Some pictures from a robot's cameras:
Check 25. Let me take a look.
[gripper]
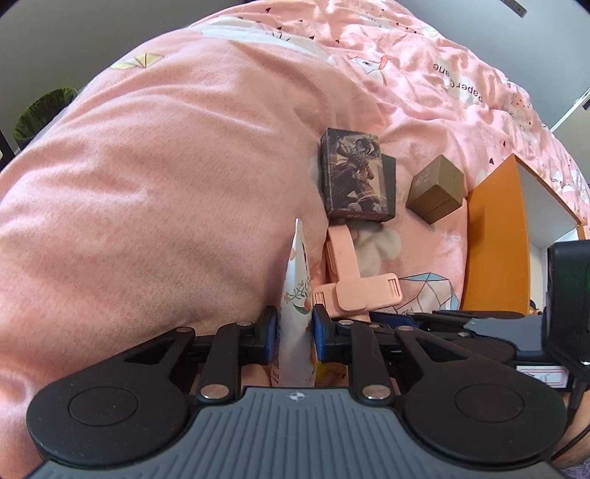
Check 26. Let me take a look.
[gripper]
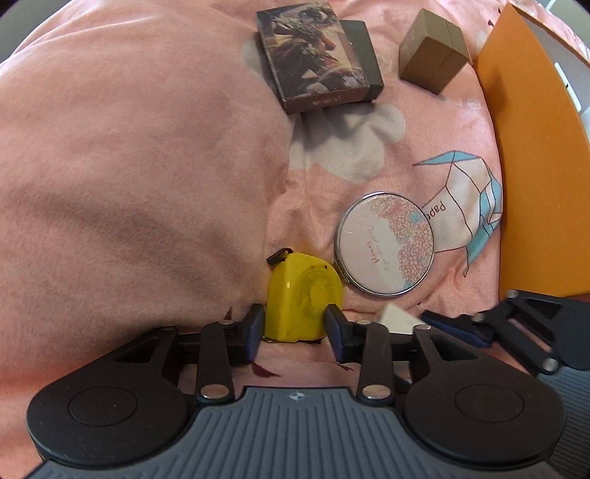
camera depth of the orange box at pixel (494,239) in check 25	26.9cm.
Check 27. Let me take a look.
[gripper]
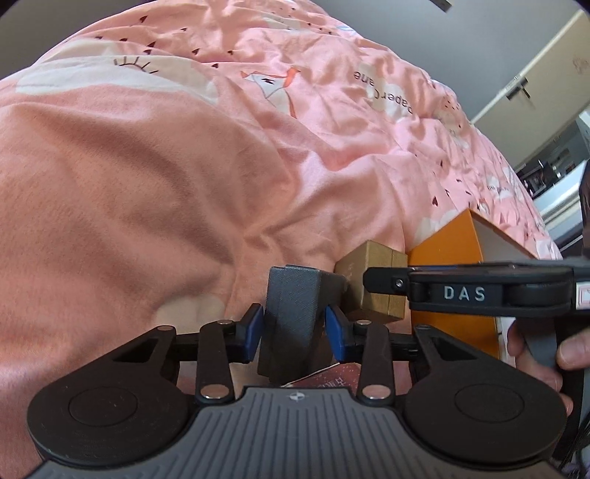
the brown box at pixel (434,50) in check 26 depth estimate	16.3cm.
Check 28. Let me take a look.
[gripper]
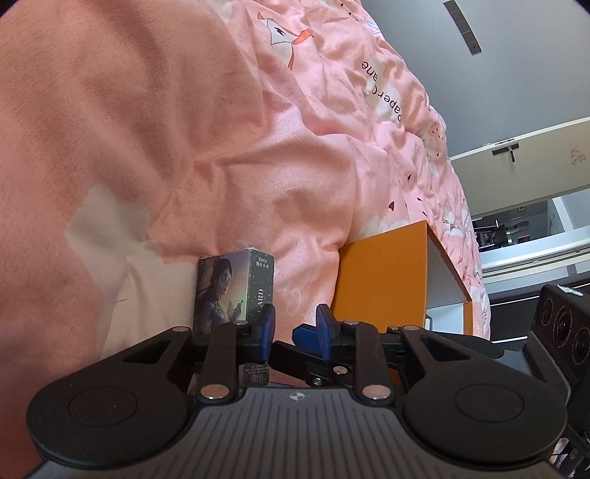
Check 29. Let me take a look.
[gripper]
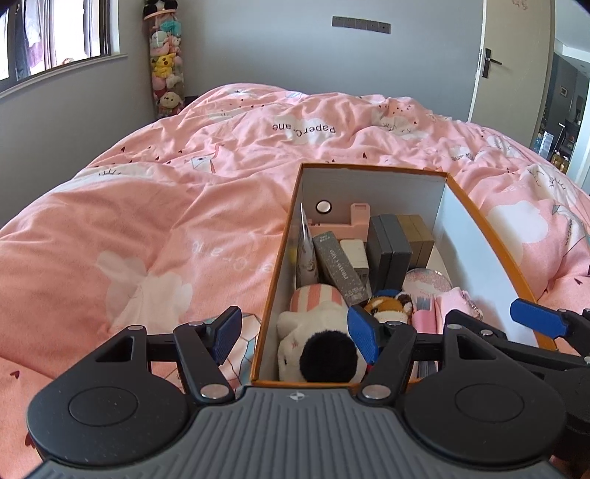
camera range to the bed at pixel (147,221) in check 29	37.0cm.
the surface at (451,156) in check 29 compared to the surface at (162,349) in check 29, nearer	The surface at (162,349) in check 29.
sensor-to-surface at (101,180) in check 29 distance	36.1cm.
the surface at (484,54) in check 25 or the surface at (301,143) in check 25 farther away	The surface at (484,54) in check 25.
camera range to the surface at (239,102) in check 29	94.6cm.
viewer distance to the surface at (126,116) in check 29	155.5cm.
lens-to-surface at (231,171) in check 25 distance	14.3cm.
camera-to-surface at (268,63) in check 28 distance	23.7cm.
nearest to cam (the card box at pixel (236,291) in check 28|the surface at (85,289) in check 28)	The surface at (85,289) in check 28.
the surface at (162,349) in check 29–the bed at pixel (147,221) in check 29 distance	34.4cm.
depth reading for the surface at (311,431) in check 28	4.8cm.
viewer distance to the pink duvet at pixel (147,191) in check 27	14.1cm.
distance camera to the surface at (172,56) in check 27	20.8cm.
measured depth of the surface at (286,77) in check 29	183.1cm.
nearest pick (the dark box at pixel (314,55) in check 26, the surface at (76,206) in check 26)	The surface at (76,206) in check 26.
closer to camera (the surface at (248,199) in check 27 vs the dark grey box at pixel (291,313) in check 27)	The dark grey box at pixel (291,313) in check 27.
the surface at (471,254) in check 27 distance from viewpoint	22.8cm.
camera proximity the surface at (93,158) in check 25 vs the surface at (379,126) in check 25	The surface at (93,158) in check 25.
